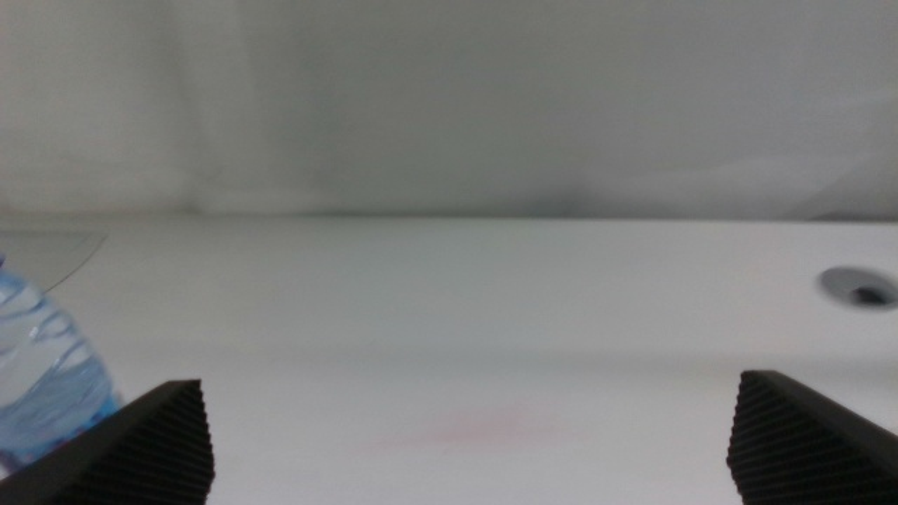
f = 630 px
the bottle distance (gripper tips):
0.275m
